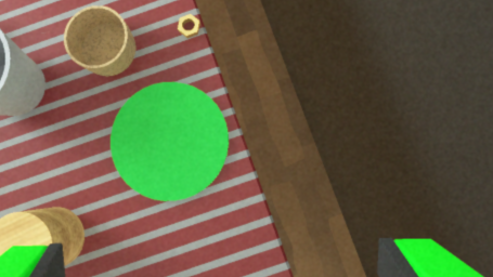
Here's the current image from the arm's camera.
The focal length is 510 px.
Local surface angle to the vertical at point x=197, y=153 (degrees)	90 degrees
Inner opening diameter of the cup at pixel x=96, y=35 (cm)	4.6 cm
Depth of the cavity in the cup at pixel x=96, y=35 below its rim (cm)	3.4 cm
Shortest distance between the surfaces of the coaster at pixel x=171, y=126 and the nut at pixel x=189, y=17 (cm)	3.8 cm
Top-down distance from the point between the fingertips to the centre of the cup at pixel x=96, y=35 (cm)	16.3 cm
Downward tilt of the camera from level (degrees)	85 degrees
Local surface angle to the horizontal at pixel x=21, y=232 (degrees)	0 degrees
